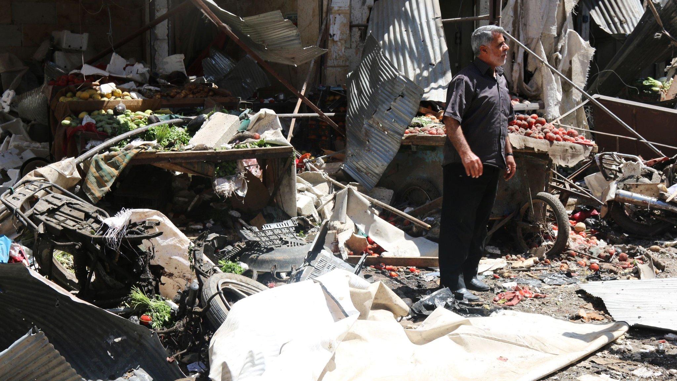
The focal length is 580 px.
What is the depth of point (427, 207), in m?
6.633
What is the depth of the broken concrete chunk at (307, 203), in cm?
637.1
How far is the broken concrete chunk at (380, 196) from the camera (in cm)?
726.2
